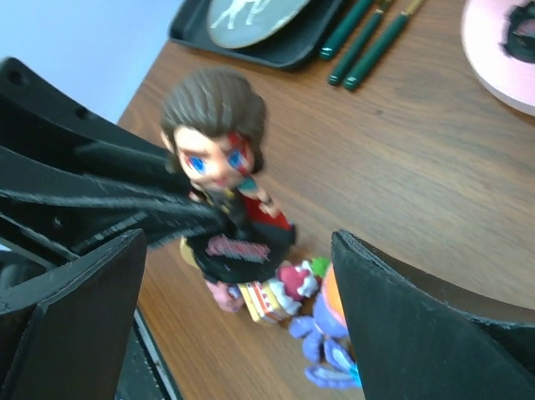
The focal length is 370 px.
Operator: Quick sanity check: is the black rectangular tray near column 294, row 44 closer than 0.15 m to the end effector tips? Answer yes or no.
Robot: no
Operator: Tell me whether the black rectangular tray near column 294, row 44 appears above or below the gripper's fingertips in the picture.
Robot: above
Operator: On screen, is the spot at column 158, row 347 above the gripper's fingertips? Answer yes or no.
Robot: no
